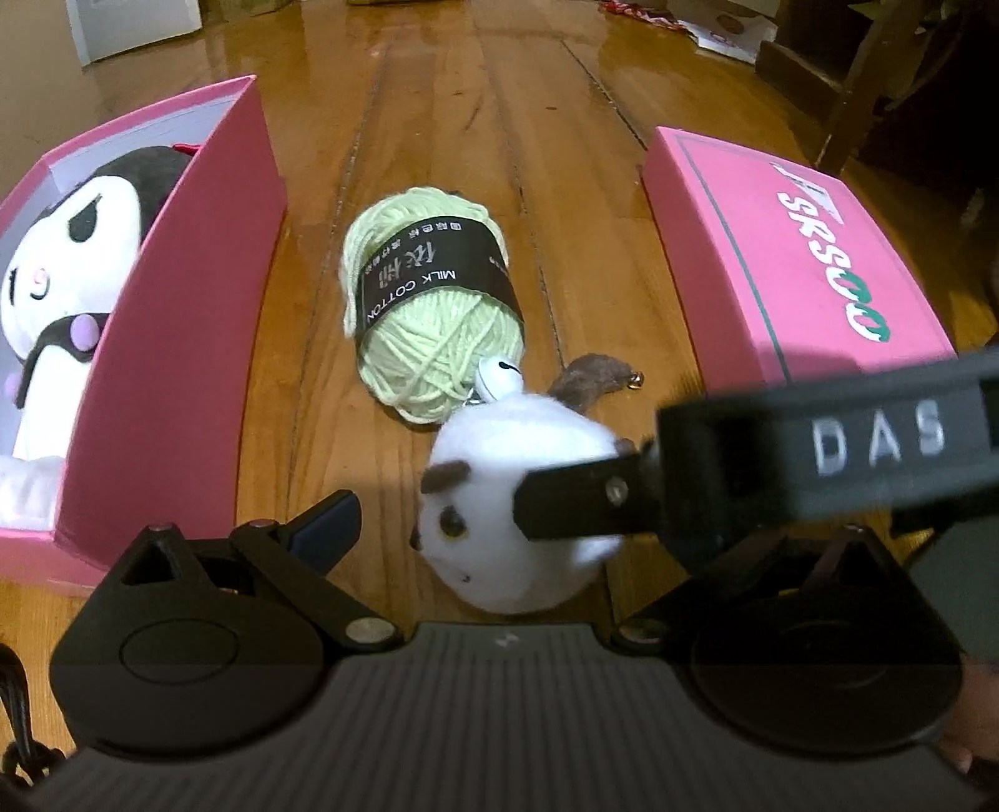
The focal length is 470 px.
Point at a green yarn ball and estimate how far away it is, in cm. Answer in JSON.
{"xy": [431, 300], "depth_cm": 16.9}
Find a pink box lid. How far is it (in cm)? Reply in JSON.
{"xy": [798, 263], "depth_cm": 23.9}
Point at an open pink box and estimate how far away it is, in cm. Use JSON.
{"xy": [168, 325], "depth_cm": 14.1}
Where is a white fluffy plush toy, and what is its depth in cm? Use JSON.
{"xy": [499, 481], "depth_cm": 13.6}
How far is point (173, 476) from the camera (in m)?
0.137
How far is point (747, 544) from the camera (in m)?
0.086
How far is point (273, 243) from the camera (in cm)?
27.7
